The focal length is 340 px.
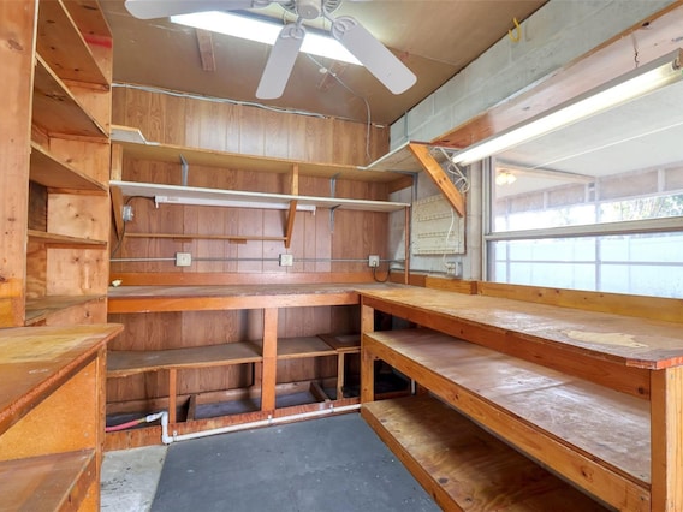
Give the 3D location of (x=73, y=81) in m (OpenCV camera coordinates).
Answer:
(-1.36, -0.89, 1.77)

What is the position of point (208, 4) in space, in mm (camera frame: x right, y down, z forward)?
(-442, -844, 1143)

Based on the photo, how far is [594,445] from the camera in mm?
897

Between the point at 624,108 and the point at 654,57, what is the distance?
282 mm

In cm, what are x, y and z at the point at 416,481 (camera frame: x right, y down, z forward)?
(36, 107, 159)

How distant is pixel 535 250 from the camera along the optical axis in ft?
6.55

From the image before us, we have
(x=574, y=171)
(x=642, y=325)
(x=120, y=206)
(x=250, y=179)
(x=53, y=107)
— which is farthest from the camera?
(x=250, y=179)

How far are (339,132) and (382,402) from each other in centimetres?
214

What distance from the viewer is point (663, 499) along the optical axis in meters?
0.69

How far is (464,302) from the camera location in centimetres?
173

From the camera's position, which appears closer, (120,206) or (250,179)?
(120,206)

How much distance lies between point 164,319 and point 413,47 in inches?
97.7

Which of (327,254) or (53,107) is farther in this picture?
(327,254)

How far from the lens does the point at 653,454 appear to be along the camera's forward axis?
72 cm

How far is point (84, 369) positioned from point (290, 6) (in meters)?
1.35

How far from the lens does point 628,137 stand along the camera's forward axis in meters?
1.58

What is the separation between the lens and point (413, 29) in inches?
68.9

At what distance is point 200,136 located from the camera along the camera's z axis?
2537 millimetres

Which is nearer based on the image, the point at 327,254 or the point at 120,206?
the point at 120,206

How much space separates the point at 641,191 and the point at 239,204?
246 cm

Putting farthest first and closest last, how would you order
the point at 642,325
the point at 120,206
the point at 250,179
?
the point at 250,179 > the point at 120,206 > the point at 642,325

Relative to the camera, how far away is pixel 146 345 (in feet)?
8.32

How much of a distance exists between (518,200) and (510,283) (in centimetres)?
56
